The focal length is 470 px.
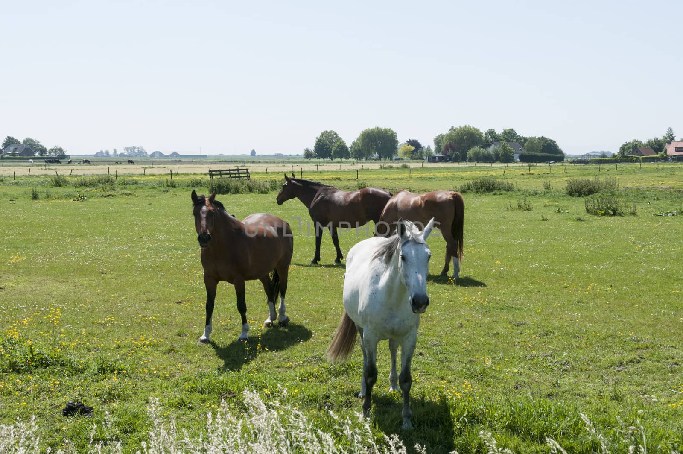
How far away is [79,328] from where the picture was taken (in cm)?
848

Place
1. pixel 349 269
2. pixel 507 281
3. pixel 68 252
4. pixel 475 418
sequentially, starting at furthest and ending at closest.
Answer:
pixel 68 252
pixel 507 281
pixel 349 269
pixel 475 418

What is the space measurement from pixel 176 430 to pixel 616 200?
2701 centimetres

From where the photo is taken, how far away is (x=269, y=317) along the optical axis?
9.26 meters

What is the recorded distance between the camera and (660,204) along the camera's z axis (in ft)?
83.8

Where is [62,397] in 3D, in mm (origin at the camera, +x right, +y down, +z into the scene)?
(-3427, 2096, 5762)

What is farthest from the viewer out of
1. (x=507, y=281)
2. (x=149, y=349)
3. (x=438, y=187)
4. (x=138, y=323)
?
(x=438, y=187)

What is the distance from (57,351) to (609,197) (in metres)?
28.2

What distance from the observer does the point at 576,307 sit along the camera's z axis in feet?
31.8

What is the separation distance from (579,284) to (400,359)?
6.58 meters

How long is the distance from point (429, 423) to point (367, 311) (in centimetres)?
137

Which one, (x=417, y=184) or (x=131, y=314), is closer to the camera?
(x=131, y=314)

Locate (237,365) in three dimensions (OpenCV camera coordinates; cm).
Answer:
(-155, 208, 703)

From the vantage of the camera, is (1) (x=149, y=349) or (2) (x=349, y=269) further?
(1) (x=149, y=349)

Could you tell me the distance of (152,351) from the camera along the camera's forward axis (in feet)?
24.6

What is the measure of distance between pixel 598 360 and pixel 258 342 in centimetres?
538

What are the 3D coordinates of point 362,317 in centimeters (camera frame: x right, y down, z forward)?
(25, 105, 543)

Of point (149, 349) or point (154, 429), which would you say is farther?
point (149, 349)

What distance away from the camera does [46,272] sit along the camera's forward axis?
1313cm

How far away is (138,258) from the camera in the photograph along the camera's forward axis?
15102 millimetres

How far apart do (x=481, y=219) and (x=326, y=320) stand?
15.9m

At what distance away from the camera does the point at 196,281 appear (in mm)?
12312

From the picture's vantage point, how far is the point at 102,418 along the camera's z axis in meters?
5.12
